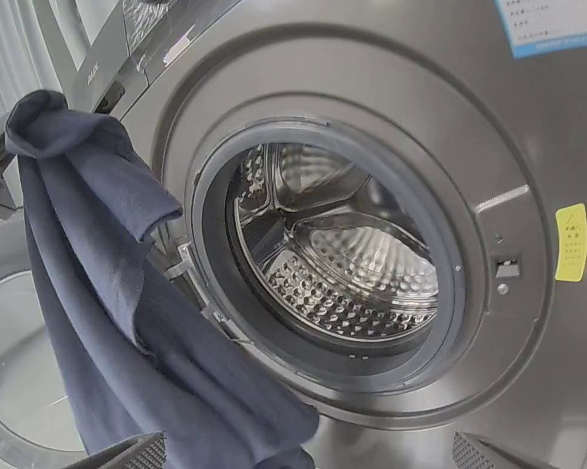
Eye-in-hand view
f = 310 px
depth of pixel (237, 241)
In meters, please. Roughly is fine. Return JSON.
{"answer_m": 0.46}

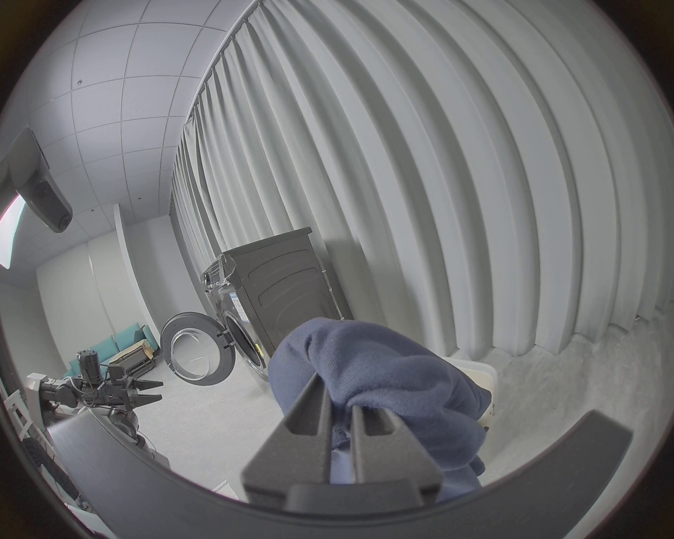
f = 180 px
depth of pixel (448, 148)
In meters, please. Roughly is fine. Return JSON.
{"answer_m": 0.52}

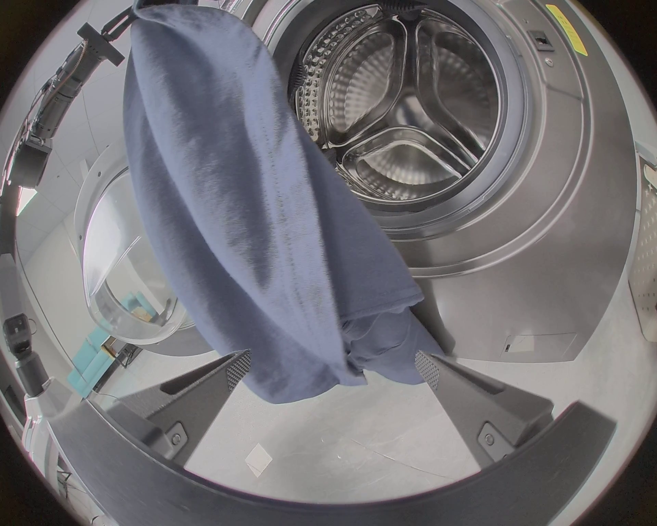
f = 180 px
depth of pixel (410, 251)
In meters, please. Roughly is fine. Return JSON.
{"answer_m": 0.22}

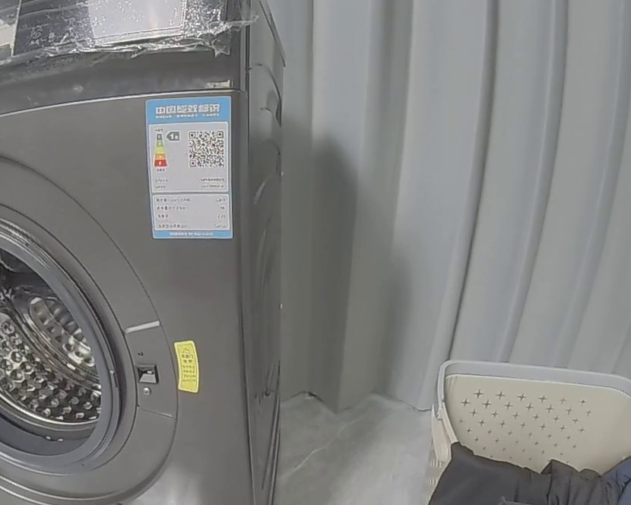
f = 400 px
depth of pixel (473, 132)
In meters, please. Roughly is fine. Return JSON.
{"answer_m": 0.81}

